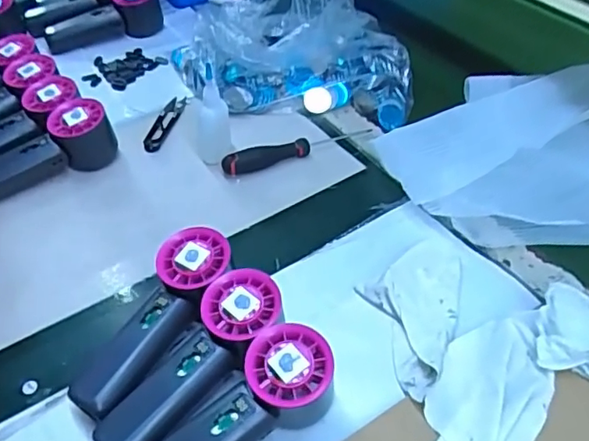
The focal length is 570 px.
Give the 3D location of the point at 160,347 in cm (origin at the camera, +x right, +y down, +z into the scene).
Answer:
(-9.6, 9.1, 40.5)

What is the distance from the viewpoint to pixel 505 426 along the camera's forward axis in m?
0.391

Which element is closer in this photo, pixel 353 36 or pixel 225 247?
pixel 225 247

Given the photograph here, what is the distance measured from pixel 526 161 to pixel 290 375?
315 mm

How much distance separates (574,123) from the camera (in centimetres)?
57.4

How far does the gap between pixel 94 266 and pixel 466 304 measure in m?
0.317

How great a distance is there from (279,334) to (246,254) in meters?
0.136

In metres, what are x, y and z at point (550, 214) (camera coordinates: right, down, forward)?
(0.230, -0.005, 0.528)

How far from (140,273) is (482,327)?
11.07 inches

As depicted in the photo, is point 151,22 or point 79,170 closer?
point 79,170

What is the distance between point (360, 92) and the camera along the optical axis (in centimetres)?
65.0

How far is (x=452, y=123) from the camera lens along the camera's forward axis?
0.583m

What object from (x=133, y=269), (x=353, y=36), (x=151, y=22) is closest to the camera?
(x=133, y=269)

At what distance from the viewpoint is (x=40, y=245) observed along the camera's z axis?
51.7 centimetres

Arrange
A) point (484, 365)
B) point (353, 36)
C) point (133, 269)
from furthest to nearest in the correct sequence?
point (353, 36) > point (133, 269) > point (484, 365)

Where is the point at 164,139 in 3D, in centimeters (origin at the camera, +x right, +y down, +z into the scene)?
(-13.9, -8.7, 61.1)

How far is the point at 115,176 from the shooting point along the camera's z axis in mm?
581

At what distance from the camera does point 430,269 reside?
48.4 centimetres

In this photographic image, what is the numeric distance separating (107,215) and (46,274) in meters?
0.087

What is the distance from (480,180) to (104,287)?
0.344 meters

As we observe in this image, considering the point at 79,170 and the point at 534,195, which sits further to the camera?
the point at 79,170

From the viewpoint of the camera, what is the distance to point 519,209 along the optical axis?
1.725 feet

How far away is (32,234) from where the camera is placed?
0.526 meters
